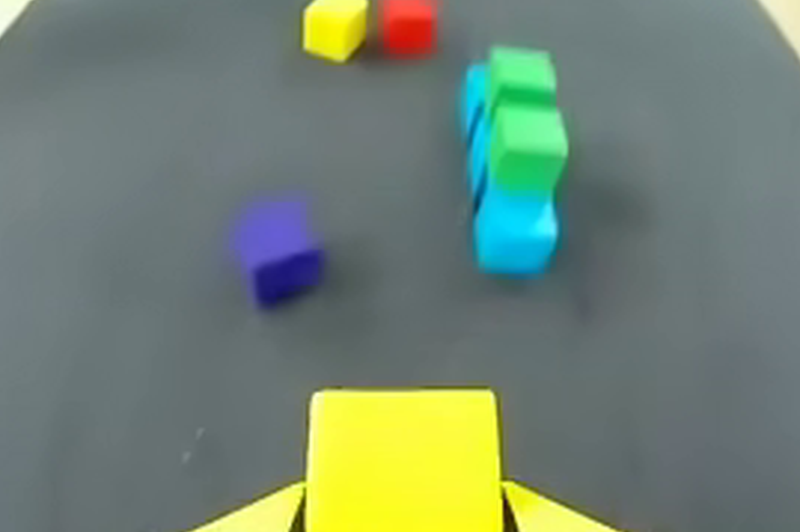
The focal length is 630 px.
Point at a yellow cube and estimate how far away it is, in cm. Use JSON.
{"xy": [402, 485], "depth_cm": 9.0}
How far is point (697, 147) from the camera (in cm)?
39.2
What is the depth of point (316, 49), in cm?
38.0
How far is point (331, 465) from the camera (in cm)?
9.2
